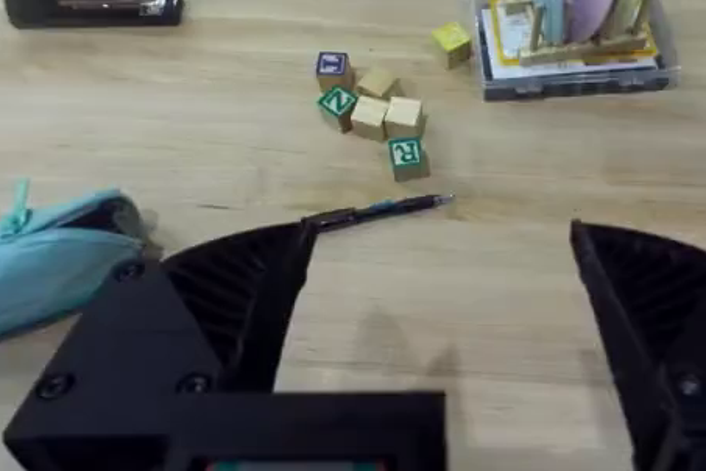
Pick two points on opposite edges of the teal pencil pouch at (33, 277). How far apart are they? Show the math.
True size ≈ 9.2 cm
Edges: (9, 214), (50, 319)
Size in pixels = √((50 − 9)² + (319 − 214)²) = 113 px
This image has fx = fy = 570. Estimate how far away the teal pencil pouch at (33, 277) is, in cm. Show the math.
Distance from the camera = focal length × true size / size in pixels = 570 × 9.2 / 113 = 46.4 cm
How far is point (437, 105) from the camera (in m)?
0.581
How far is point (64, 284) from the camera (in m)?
0.451
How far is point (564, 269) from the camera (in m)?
0.500
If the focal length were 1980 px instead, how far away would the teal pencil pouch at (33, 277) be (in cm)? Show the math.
Distance from the camera = focal length × true size / size in pixels = 1980 × 9.2 / 113 = 161.2 cm
